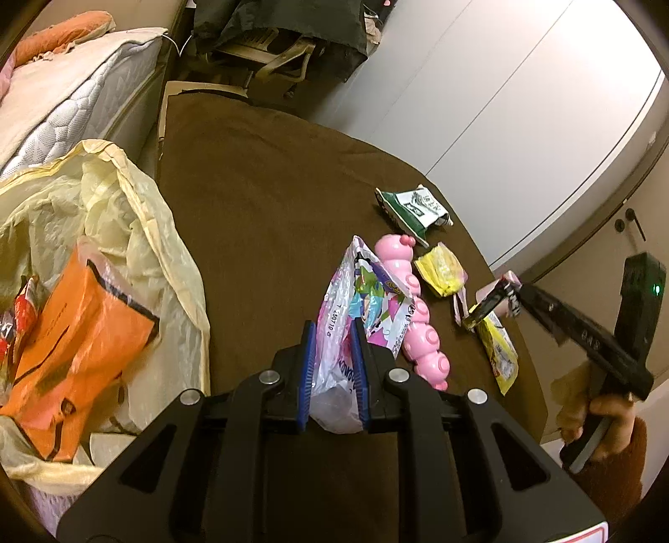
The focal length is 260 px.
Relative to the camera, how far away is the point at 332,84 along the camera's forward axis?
1258 mm

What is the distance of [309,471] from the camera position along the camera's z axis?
10.6 cm

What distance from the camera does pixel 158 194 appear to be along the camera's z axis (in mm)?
124

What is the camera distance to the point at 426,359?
175 mm

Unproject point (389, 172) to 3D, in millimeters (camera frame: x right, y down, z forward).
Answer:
(97, -159, 406)

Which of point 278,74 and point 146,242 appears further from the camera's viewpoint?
point 278,74

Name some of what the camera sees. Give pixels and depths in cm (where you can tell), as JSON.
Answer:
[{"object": "brown-covered table", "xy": [267, 200], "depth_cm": 20.7}, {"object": "open yellowish trash bag", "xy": [138, 216], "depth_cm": 11.7}, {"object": "orange wrapper", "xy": [79, 333]}, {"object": "colourful printed snack bag", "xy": [360, 305], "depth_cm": 13.6}]

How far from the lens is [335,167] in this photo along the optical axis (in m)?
0.308

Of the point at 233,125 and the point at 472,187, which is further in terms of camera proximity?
the point at 472,187

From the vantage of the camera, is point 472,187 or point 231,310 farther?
point 472,187

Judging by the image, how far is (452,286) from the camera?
0.270m

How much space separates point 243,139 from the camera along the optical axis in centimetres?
23.9

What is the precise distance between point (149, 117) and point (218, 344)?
1.094 m

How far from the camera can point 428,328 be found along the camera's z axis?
0.619 ft

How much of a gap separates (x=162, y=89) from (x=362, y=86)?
97.0cm

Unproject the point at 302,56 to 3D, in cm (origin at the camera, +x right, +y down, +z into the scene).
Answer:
(-11.3, -80.5, 72.9)

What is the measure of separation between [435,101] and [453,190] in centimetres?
35.2

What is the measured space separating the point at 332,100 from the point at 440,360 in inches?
59.47
